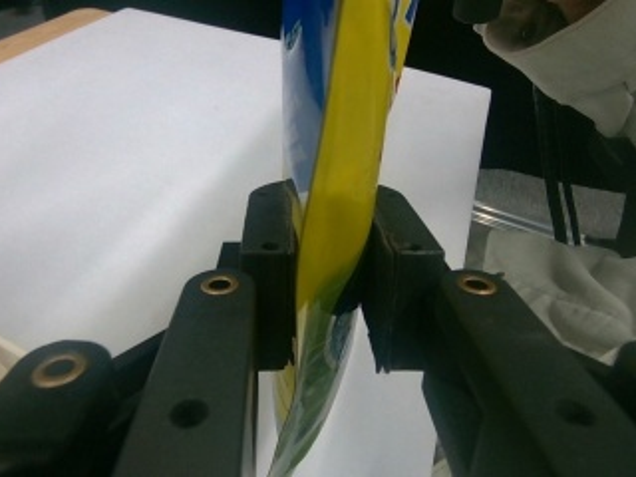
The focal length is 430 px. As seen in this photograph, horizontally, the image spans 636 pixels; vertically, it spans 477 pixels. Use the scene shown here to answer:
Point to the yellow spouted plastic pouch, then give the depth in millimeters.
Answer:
[340, 150], 75 millimeters

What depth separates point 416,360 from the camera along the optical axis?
0.089 m

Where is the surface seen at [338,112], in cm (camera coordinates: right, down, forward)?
(0.3, -2.1, 7.2)

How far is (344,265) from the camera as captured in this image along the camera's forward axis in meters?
0.087

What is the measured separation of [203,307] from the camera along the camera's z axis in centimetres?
7.0

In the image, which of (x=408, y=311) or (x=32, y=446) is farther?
(x=408, y=311)

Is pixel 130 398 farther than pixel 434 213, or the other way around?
pixel 434 213

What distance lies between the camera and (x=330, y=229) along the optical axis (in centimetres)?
8.2

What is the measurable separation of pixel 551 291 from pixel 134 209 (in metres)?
0.308

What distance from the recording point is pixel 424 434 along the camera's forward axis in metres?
0.222

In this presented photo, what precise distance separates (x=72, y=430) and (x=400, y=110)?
458 millimetres

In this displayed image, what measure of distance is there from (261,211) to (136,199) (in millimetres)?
254

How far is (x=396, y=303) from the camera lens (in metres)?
0.083

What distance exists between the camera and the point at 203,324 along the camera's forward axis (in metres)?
0.066

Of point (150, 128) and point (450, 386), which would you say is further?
point (150, 128)

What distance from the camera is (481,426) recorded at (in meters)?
0.062

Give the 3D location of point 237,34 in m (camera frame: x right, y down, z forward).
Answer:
(-0.108, -0.271, 0.567)
